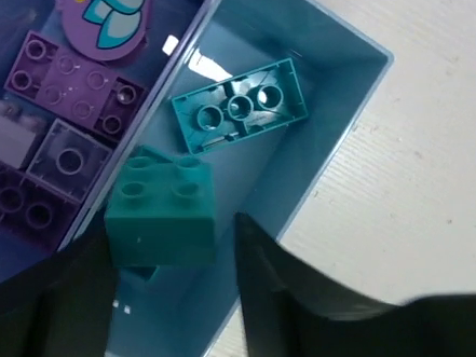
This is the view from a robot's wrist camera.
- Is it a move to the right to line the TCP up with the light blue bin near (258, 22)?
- yep
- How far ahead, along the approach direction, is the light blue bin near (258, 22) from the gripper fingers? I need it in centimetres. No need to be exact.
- roughly 11cm
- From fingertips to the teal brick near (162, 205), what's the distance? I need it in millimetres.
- roughly 21mm
